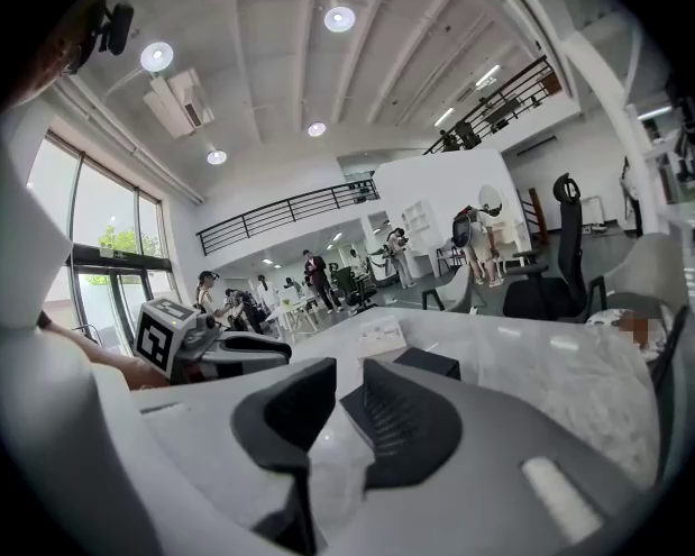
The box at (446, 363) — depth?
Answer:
0.28 metres
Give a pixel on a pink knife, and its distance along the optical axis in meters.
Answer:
Can't see any pink knife
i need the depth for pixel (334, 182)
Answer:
5.32 metres
